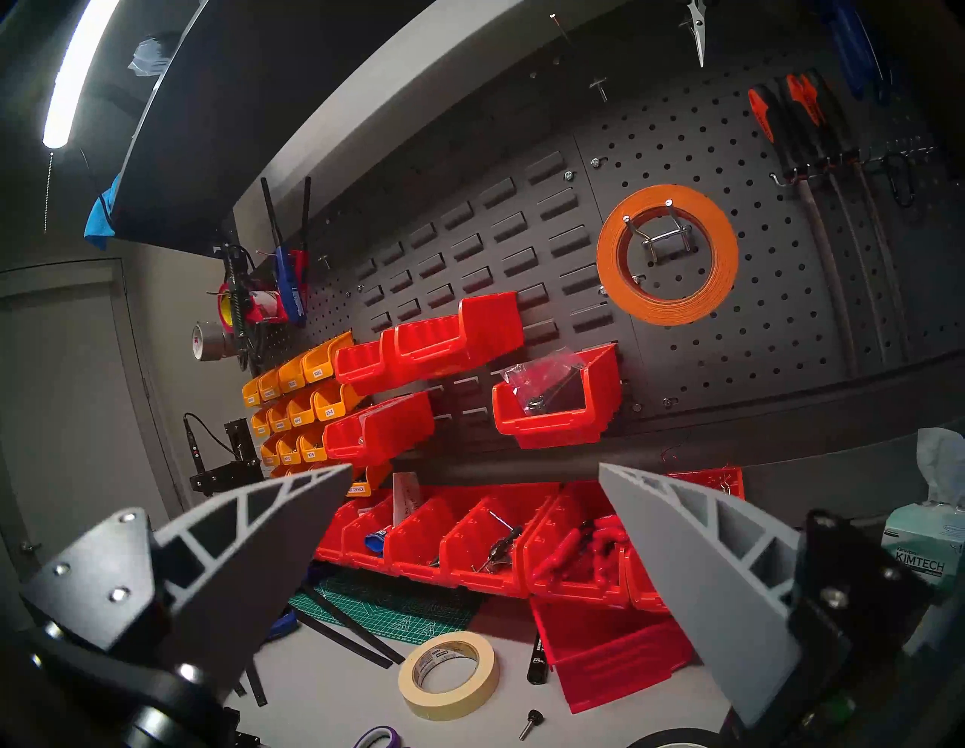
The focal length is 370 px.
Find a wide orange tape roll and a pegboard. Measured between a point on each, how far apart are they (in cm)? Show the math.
Wide orange tape roll: pixel (648, 203), depth ≈ 28.5 cm
Pegboard: pixel (480, 206), depth ≈ 51.5 cm
Difference in the image plane ≈ 16.7 cm
Depth difference = 51.5 - 28.5 = 23.0 cm
Total distance = sqrt(difference in the image plane^2 + depth difference^2) = sqrt(16.7^2 + 23.0^2) = 28.4 cm
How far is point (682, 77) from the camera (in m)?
0.349
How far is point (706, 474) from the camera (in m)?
0.383
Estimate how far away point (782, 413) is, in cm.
36.7
